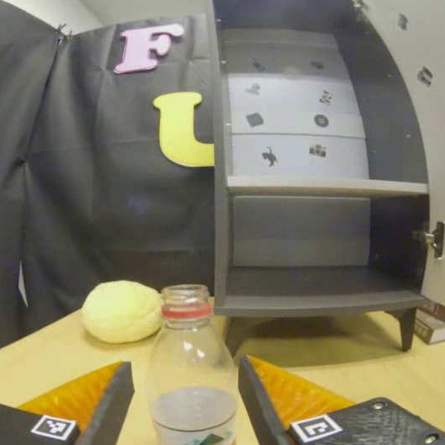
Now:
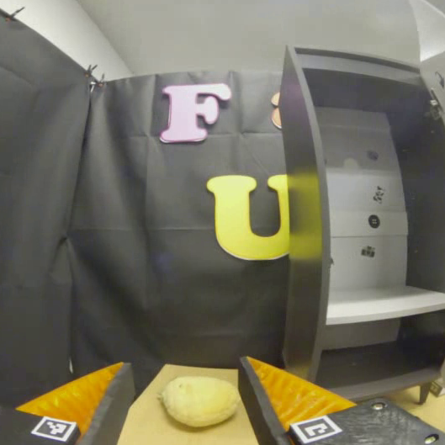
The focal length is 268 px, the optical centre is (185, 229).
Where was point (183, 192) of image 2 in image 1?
[131, 111]
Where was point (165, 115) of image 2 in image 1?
[120, 53]
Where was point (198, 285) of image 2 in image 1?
[143, 199]
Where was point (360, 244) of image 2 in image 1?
[307, 142]
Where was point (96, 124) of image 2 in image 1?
[59, 67]
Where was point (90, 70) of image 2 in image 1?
[60, 28]
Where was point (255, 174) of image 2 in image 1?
[201, 90]
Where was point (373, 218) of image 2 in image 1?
[319, 117]
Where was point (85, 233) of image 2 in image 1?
[41, 155]
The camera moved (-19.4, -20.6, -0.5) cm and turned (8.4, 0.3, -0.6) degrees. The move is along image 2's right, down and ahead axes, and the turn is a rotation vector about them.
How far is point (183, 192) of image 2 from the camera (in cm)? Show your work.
In image 1: (131, 111)
Lens distortion: too large to triangulate
Depth by eye ≈ 96.1 cm
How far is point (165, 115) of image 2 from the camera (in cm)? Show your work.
In image 1: (120, 53)
Lens distortion: too large to triangulate
Depth by eye ≈ 103.0 cm
